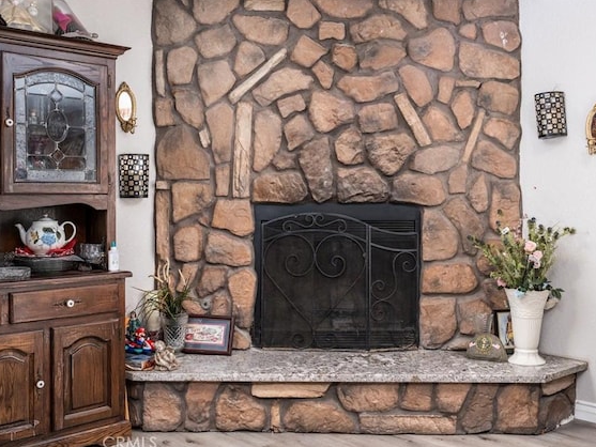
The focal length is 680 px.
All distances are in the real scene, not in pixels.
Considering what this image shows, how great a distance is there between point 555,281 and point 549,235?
32 cm

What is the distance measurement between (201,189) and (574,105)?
2024mm

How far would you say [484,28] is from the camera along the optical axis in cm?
371

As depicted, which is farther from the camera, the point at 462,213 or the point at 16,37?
the point at 462,213

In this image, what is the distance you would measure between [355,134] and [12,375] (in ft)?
6.73

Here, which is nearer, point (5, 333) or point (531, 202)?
point (5, 333)

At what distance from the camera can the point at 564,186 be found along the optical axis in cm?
358

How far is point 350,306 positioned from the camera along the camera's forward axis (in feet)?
12.2

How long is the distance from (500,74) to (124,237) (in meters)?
2.22

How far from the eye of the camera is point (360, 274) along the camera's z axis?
146 inches

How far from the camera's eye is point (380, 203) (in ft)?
12.2

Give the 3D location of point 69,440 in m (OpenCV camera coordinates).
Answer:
(-0.99, 0.94, 2.96)

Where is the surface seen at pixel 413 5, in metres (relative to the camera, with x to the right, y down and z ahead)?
(0.63, -1.19, 3.69)

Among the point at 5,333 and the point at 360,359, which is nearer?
the point at 5,333

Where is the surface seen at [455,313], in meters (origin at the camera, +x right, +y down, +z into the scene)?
(0.86, 0.50, 3.69)

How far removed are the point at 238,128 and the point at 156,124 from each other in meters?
0.44

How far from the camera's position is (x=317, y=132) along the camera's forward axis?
3685mm

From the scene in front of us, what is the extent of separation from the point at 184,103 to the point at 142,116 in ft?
0.76

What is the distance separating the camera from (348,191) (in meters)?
3.67

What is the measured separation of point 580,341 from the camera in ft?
11.5

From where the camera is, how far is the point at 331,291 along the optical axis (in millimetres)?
3725
